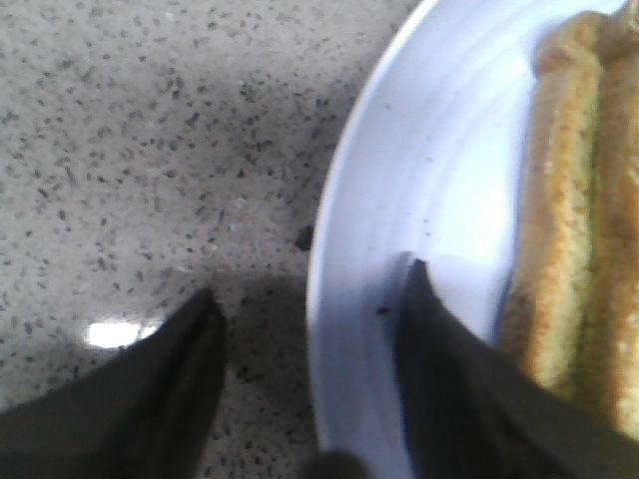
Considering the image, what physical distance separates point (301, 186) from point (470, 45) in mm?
56

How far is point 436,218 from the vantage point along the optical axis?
0.134 m

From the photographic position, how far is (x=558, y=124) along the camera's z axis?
0.415ft

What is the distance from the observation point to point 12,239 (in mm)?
126

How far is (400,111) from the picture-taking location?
11.8 centimetres

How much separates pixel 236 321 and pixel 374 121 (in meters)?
0.063

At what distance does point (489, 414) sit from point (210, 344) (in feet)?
0.198

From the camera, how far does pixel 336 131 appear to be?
0.137 meters

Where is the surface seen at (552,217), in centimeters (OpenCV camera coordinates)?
(5.8, 0.0, 12.4)

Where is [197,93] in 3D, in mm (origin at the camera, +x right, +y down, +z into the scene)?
(-34, -34, 134)

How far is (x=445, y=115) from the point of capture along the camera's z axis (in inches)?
5.12

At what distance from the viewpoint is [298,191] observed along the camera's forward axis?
0.441ft

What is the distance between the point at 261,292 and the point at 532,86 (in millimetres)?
95

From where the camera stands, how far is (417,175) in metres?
0.129

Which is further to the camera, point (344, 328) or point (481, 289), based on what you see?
point (481, 289)

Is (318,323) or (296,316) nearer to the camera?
(318,323)

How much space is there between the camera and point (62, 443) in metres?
0.062

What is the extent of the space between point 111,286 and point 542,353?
4.30 inches

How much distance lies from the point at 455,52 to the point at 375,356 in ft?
0.258

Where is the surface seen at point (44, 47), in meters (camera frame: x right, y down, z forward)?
(-0.073, -0.045, 0.131)
